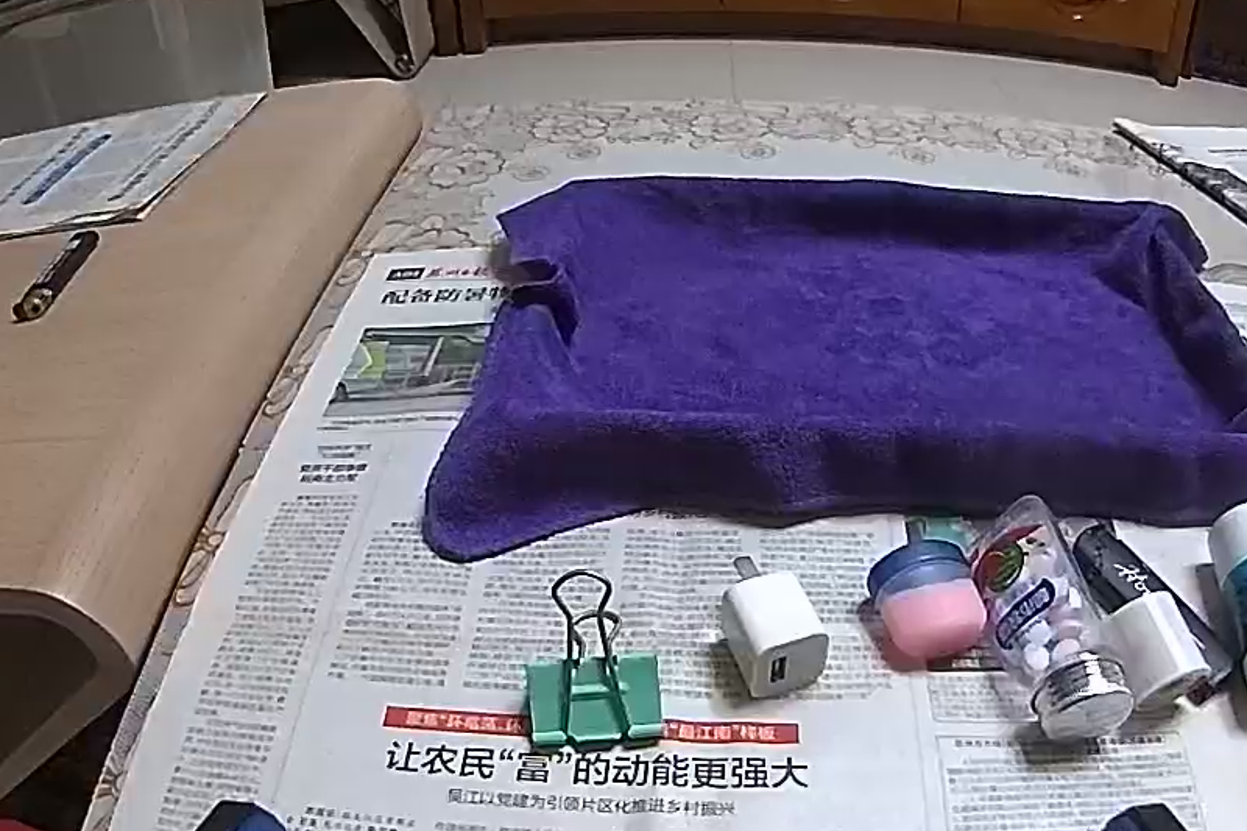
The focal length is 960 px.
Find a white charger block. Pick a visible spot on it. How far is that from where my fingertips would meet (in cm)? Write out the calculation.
Where the fingertips would meet: at (693, 789), depth ≈ 13.1 cm
White charger block: at (773, 650), depth ≈ 29.1 cm
Ahead = object depth - fingertip depth = 29.1 - 13.1 = 16.0 cm
Right of the fingertips ≈ 2.4 cm
Down from the fingertips ≈ -0.1 cm
Total distance = √(ahead² + right² + down²) = √(16.0² + 2.4² + (-0.1)²) = 16.2 cm
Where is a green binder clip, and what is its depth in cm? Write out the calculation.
Location: (591, 689)
Edges: (531, 663), (655, 655)
Apparent size = √((655 - 531)² + (663 - 655)²) = 124 px
Actual size ≈ 4.0 cm
Depth = focal length × actual size / apparent size = 960 × 4.0 / 124 = 31.0 cm
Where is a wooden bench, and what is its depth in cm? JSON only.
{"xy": [89, 451], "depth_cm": 33.2}
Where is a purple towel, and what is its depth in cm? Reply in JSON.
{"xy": [867, 357], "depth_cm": 42.7}
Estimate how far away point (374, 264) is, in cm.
50.7
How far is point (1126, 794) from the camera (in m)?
0.28
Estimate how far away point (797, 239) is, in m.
0.50
